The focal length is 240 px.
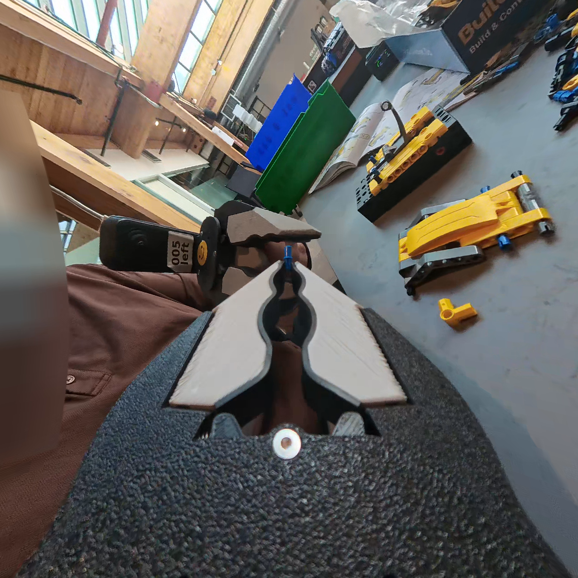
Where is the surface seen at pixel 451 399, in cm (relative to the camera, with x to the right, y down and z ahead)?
(4.3, 3.0, 6.5)

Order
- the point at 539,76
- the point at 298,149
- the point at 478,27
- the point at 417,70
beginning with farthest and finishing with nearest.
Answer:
the point at 298,149 → the point at 417,70 → the point at 478,27 → the point at 539,76

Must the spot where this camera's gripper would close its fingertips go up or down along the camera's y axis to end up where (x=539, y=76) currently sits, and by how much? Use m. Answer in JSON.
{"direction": "up", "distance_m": 0.143}

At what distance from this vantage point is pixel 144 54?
383.3 centimetres

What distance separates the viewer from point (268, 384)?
2.84 inches

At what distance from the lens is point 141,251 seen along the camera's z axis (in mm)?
210

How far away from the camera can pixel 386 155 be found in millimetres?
235

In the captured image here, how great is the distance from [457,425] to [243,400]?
0.178ft

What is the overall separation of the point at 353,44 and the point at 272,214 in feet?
3.058

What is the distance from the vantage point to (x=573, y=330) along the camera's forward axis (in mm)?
99

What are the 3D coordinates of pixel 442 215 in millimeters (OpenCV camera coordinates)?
(103, -50, 163)

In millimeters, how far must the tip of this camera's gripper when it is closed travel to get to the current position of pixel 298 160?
507

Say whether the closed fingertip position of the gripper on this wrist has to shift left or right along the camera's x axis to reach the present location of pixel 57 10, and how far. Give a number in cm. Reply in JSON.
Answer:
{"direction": "left", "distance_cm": 294.6}

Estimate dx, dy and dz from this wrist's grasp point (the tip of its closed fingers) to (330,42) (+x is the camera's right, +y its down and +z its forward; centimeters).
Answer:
(13.5, -79.5, 64.3)

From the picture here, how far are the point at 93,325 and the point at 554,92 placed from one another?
1.513 feet

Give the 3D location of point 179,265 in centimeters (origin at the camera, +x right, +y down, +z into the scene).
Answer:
(-11.0, -2.4, 24.3)

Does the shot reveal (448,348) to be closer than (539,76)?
Yes

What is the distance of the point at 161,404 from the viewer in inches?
2.48

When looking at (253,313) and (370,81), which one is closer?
(253,313)

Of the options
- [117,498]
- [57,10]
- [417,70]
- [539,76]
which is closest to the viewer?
[117,498]

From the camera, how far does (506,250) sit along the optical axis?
0.136 m

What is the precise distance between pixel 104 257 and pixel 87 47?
4700 millimetres

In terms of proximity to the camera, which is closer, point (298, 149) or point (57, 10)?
point (298, 149)

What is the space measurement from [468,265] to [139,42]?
226.78 inches

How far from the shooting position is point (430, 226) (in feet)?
0.542

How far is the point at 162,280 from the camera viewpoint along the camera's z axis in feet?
1.316

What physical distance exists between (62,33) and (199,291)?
169.38 inches
